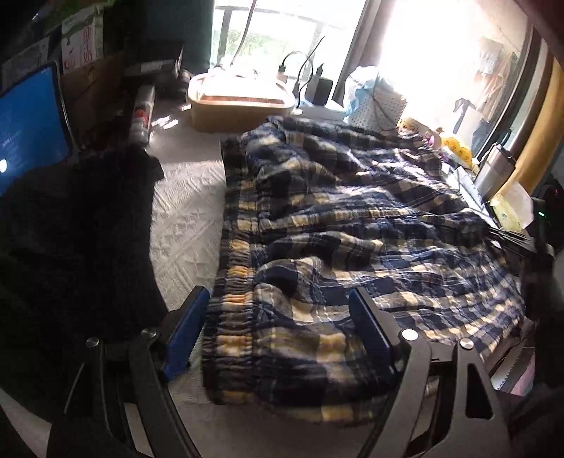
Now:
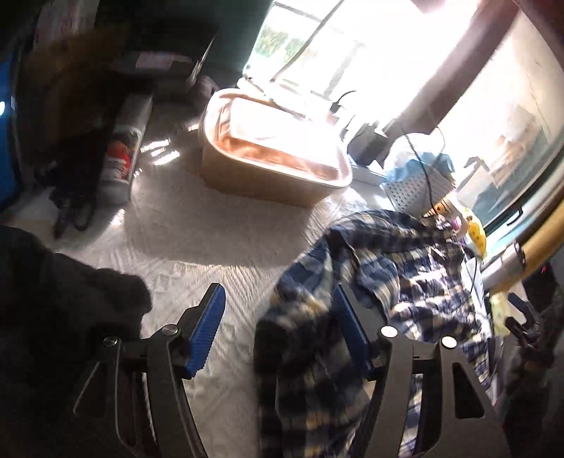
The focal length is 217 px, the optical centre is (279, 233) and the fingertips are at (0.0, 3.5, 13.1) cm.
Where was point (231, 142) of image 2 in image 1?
[207, 98]
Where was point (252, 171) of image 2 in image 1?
[223, 110]
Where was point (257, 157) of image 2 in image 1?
[225, 101]
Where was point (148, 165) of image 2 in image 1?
[159, 129]
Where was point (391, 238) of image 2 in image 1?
[339, 135]
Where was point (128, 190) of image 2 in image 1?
[147, 136]
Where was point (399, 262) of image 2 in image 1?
[359, 153]
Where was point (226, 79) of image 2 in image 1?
[199, 71]
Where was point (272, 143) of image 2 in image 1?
[234, 93]
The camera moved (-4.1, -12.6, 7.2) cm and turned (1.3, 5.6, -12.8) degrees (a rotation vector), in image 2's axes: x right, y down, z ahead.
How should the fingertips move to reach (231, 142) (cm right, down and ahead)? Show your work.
In image 1: (207, 98)
Lens distortion: too large to triangulate
Depth by eye ≈ 16.7 cm
Right of the camera ≈ -4.0 cm
Down from the camera ≈ -7.6 cm
From the fingertips = (right, down, depth) - fingertips = (-4.0, -7.6, 16.7) - (0.0, 3.5, 13.1) = (-4.0, -11.1, 3.6) cm
Between the fingers? no
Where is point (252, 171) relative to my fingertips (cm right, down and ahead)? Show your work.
In image 1: (223, 110)
Lens distortion: too large to triangulate
Depth by eye ≈ 17.8 cm
Right of the camera = (x - centre x) · depth / focal length = (252 - 279) · 17.8 / 217 = -2.2 cm
Down from the camera = (y - centre y) · depth / focal length = (171 - 233) · 17.8 / 217 = -5.1 cm
From the fingertips = (right, down, depth) - fingertips = (-2.2, -5.1, 17.8) - (0.0, 3.5, 13.1) = (-2.2, -8.6, 4.7) cm
Between the fingers? no
